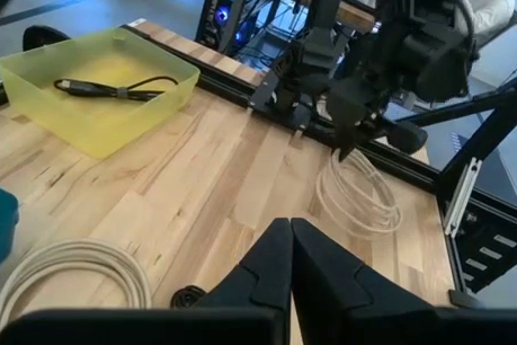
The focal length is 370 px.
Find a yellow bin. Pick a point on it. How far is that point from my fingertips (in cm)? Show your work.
Where the fingertips would meet: pixel (292, 237), depth: about 11.0 cm
Yellow bin: pixel (109, 58), depth: about 69.4 cm
Forward = object depth - fingertip depth = 69.4 - 11.0 = 58.4 cm
Right of the fingertips: about -29.3 cm
Down from the fingertips: about -24.0 cm
Straight-line distance = sqrt(forward^2 + right^2 + down^2) = sqrt(58.4^2 + (-29.3)^2 + (-24.0)^2) = 69.6 cm
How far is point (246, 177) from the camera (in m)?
0.587
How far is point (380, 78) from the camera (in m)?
0.451
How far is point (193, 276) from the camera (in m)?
0.425
